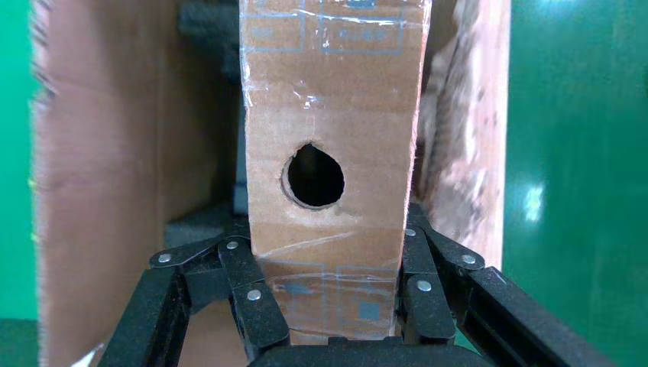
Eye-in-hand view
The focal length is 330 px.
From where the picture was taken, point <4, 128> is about 0.454 m away.
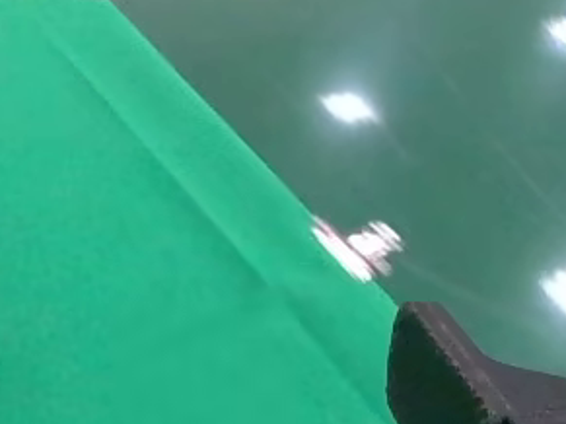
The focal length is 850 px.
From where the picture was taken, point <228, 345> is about 0.650 m away.
